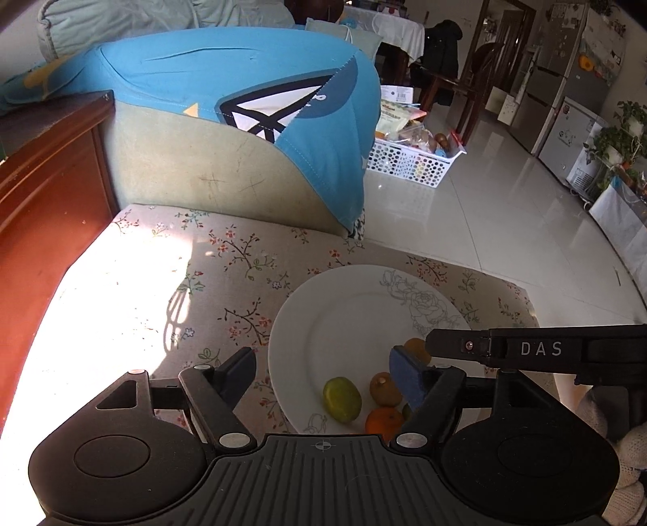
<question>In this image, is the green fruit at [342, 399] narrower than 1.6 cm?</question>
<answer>no</answer>
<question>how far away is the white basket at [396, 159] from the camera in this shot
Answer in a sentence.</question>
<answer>The depth is 113.2 cm.</answer>
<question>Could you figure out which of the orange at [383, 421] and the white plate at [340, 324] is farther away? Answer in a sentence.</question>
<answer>The white plate sits farther back.</answer>
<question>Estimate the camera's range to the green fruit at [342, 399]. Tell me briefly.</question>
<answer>21.2 cm, roughly.</answer>
